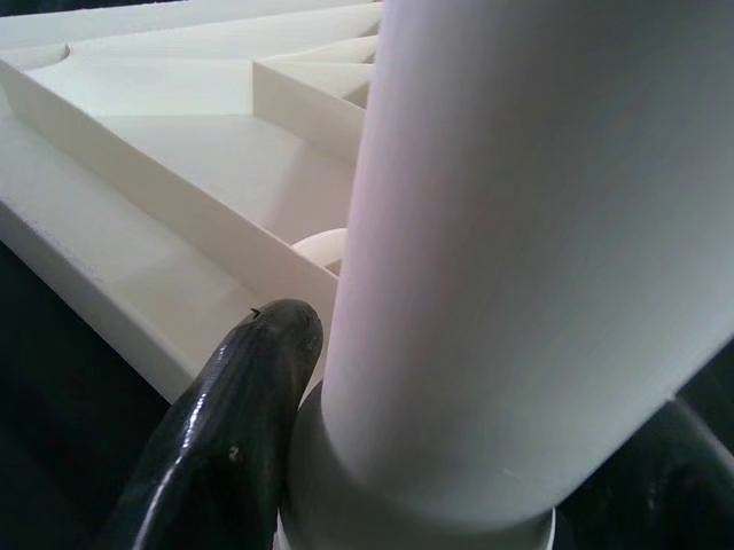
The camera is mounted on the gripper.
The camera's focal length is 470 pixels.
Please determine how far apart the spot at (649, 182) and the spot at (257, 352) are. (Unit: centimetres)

Around 5.3 centimetres.

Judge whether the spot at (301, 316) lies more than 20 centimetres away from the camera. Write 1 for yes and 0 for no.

0

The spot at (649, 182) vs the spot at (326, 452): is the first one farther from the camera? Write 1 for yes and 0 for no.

0

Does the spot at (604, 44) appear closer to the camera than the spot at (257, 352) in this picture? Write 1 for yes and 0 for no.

1

